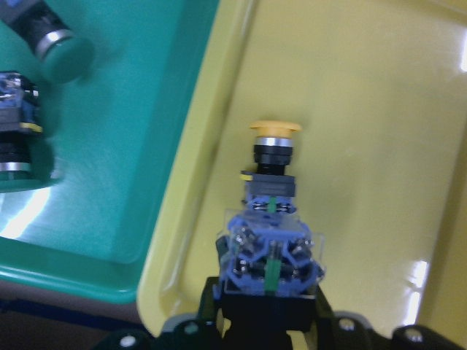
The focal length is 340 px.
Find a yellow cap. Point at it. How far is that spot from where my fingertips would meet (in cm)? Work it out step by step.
Where the fingertips would meet: at (259, 297), depth ≈ 16.0 cm
Yellow cap: at (268, 127), depth ≈ 24.4 cm
Forward = object depth − fingertip depth = 24.4 − 16.0 = 8.4 cm
Right of the fingertips ≈ 1.2 cm
Down from the fingertips ≈ -9.2 cm
Distance = √(forward² + right² + down²) = √(8.4² + 1.2² + (-9.2)²) = 12.5 cm
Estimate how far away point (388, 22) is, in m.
0.277
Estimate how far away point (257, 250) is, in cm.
13.7
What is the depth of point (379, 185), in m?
0.275
